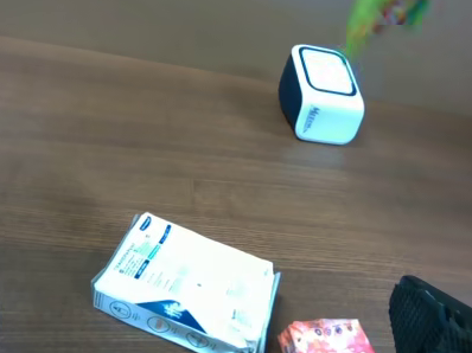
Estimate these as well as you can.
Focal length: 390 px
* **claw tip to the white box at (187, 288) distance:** 168 millimetres
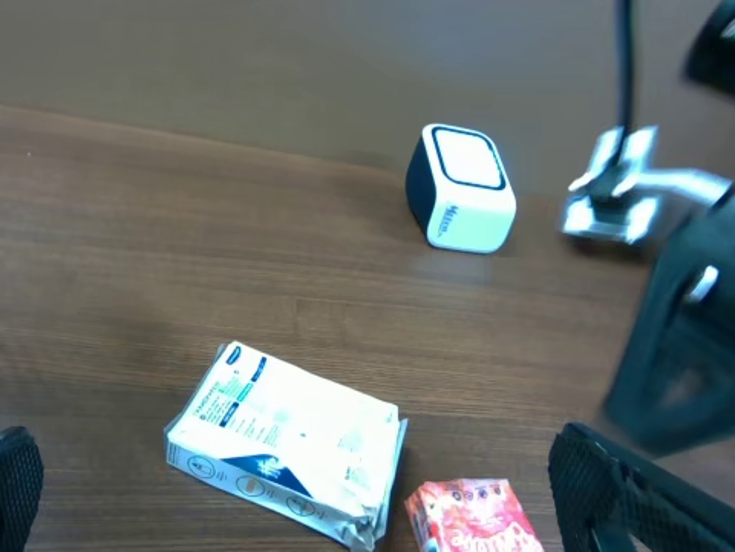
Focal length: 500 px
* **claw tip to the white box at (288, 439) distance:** 168 millimetres
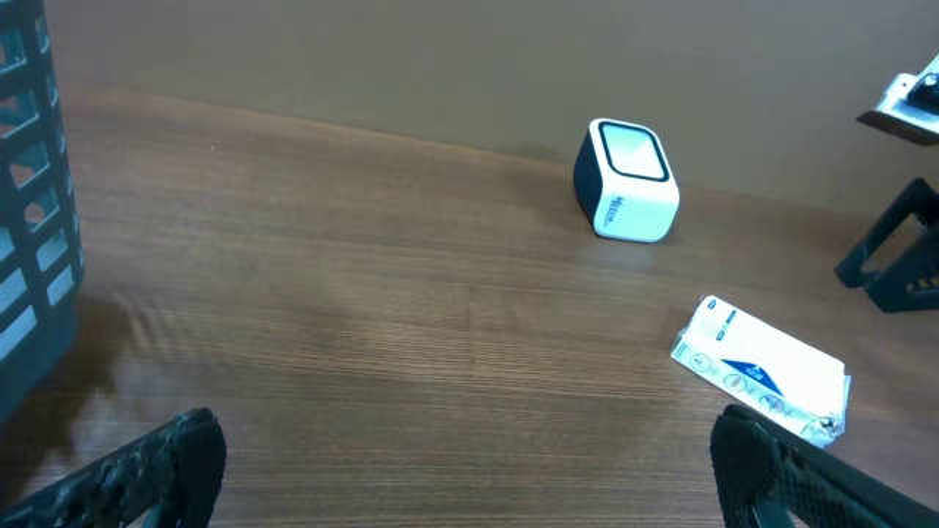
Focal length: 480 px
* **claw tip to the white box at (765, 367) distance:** 339 millimetres
